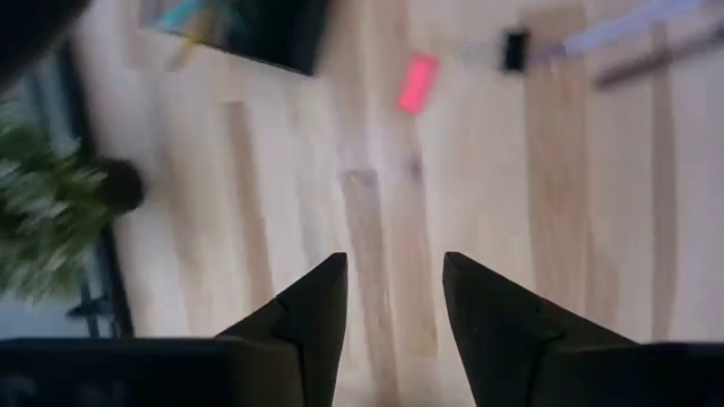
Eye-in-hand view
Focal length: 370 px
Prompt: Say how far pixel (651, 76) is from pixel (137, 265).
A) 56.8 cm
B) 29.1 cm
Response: A

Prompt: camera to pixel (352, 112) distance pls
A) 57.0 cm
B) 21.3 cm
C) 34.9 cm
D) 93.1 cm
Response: C

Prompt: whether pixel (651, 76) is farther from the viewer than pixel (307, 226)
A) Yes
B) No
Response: B

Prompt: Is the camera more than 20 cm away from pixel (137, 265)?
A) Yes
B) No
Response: A

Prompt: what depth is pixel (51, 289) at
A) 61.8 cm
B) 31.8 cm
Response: B

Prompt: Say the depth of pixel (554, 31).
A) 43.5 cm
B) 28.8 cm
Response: B

